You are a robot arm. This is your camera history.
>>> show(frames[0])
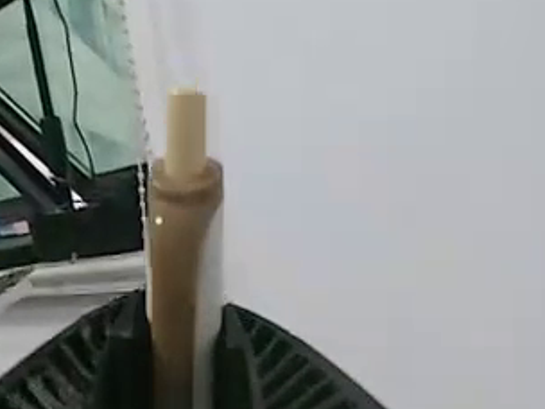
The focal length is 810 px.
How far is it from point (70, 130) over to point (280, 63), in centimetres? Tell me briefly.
The Euclidean distance from point (70, 130) to point (280, 63) measures 76.0 centimeters.
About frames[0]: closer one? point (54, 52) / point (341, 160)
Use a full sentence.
Of point (341, 160) and point (54, 52), the one nearer the lens is point (341, 160).
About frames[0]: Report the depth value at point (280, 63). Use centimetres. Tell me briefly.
From the lens, point (280, 63) is about 63.3 centimeters away.
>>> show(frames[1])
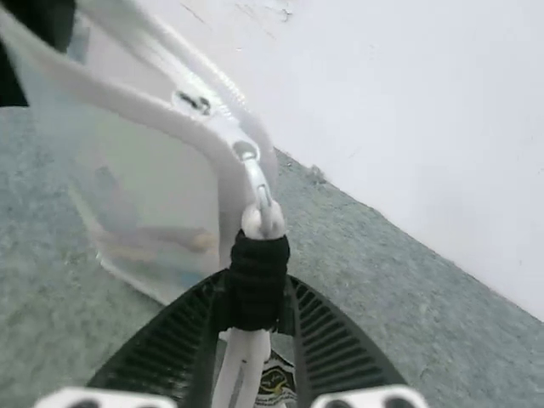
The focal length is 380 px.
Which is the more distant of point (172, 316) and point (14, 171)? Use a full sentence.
Of point (172, 316) and point (14, 171), the more distant from the viewpoint is point (14, 171).
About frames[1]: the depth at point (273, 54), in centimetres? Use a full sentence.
As far as I can tell, point (273, 54) is 57.7 centimeters from the camera.
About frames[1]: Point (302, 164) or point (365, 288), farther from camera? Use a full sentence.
In terms of distance to the camera, between point (302, 164) and point (365, 288) the larger belongs to point (302, 164).
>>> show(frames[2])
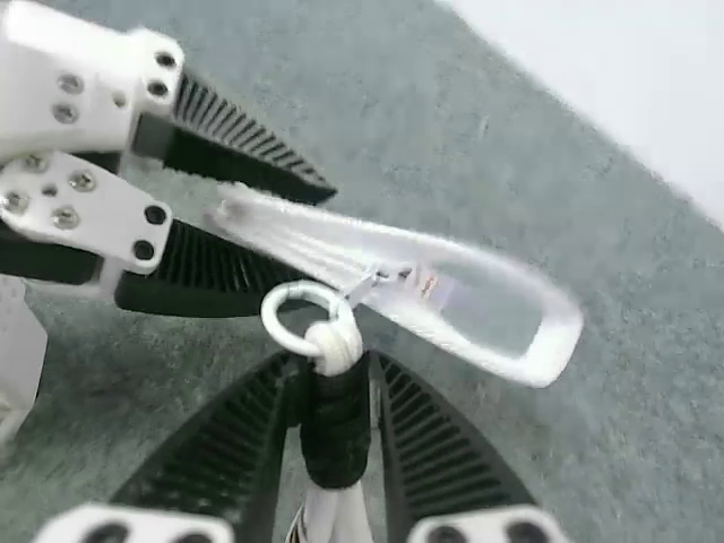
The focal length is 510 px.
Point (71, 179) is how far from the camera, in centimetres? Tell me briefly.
Along the camera's viewing axis, point (71, 179) is 13.2 centimeters out.
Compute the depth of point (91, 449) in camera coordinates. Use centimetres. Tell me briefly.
Point (91, 449) sits 27.5 centimeters from the camera.
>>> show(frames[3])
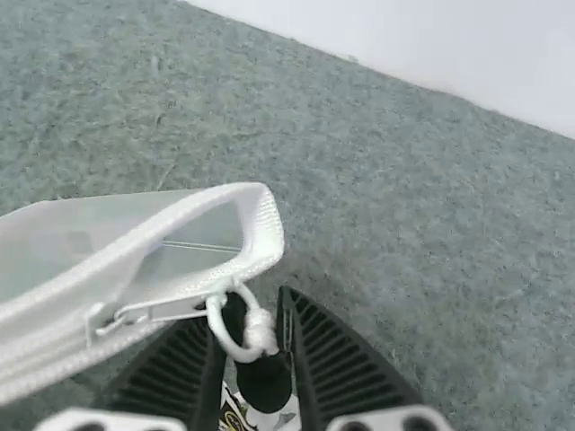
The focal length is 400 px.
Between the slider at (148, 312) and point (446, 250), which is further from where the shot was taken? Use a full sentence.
In terms of distance to the camera, between point (446, 250) and the slider at (148, 312) the larger belongs to point (446, 250).
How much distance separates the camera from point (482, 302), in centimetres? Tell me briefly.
The picture puts point (482, 302) at a depth of 33.4 centimeters.
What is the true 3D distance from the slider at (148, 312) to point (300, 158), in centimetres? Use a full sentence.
Taking depth into account, the slider at (148, 312) and point (300, 158) are 28.2 centimeters apart.
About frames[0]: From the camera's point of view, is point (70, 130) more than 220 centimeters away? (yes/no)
no
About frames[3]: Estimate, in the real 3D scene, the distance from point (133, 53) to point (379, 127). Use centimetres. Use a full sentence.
The segment joining point (133, 53) and point (379, 127) has a length of 26.0 centimeters.
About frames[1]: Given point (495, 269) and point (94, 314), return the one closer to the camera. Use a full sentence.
Of point (495, 269) and point (94, 314), the lower depth value goes to point (94, 314).
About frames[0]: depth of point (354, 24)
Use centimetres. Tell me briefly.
The camera's distance to point (354, 24) comes out to 58.2 centimeters.
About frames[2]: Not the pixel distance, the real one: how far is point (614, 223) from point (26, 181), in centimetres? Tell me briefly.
The straight-line distance between point (614, 223) and point (26, 181) is 46.7 centimeters.
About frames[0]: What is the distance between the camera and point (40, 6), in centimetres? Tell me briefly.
The depth of point (40, 6) is 130.5 centimeters.
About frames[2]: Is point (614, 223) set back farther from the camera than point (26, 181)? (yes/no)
yes
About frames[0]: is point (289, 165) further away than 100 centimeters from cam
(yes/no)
no
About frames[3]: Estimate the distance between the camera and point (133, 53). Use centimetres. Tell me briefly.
The camera is separated from point (133, 53) by 41.0 centimeters.
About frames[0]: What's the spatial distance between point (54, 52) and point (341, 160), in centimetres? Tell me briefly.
distance from point (54, 52) to point (341, 160) is roughly 83.1 centimeters
